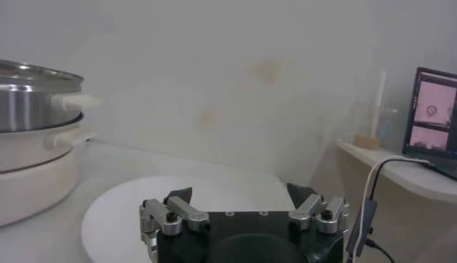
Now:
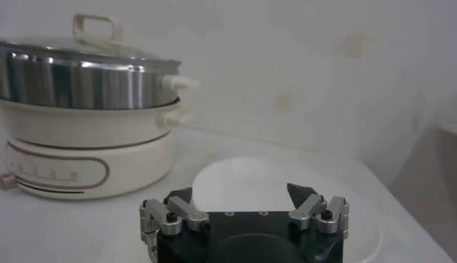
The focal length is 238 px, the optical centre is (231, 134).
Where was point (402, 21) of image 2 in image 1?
[305, 55]
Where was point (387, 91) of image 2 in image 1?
[295, 113]
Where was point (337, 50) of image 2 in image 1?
[253, 75]
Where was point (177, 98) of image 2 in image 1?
[79, 116]
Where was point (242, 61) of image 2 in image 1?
[165, 78]
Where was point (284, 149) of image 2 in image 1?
[206, 165]
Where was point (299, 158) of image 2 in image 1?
[218, 174]
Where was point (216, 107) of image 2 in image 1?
[138, 123]
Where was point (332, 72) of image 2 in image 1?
[249, 94]
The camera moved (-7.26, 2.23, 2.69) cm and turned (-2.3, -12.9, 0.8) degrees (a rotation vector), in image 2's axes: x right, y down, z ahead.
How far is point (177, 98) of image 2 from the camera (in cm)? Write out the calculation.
In image 1: (79, 116)
Lens distortion: small
With the camera's turn undone = (79, 116) rotated by (2.3, 12.9, -0.8) degrees = (145, 110)
Parallax in x = 145 - 177 = -32 px
Pixels from centre = 145 - 231 = -86 px
Depth = (focal length · move right - pixels from centre · move ahead) / parallax = (238 · (-7.26) - (-86) · 2.69) / (-32) = (-1727.88 - (-231.34)) / (-32) = -1496.54 / (-32) = 46.8 cm
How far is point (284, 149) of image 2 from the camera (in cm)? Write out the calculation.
In image 1: (206, 165)
Lens distortion: small
With the camera's turn undone = (206, 165) rotated by (2.3, 12.9, -0.8) degrees = (260, 155)
Parallax in x = 260 - 284 = -24 px
Pixels from centre = 260 - 231 = 29 px
Depth = (focal length · move right - pixels from centre · move ahead) / parallax = (238 · (-7.26) - 29 · 2.69) / (-24) = (-1727.88 - 78.01) / (-24) = -1805.89 / (-24) = 75.2 cm
